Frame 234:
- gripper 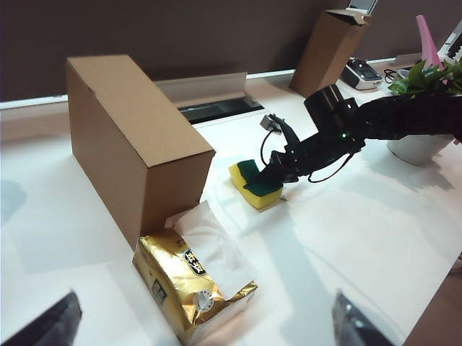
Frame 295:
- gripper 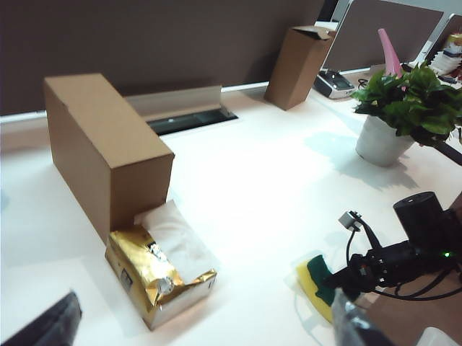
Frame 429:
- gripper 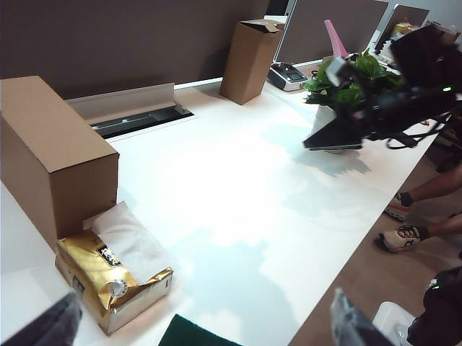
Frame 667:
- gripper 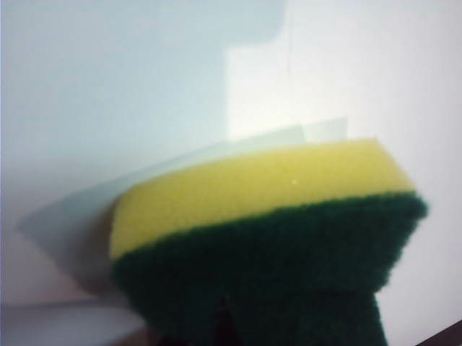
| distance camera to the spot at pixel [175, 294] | 7.0 cm |
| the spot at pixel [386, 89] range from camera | 10.2 cm |
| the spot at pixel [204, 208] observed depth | 7.0 cm |
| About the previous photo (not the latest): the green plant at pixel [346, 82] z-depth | 47.8 cm |
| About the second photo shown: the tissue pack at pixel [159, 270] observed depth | 43.4 cm |
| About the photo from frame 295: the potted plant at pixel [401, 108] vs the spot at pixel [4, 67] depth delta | 22.7 cm |
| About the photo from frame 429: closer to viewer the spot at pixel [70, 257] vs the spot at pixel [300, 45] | the spot at pixel [70, 257] |
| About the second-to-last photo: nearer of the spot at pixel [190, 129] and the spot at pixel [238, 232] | the spot at pixel [238, 232] |
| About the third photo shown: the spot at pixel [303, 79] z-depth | 138.8 cm |
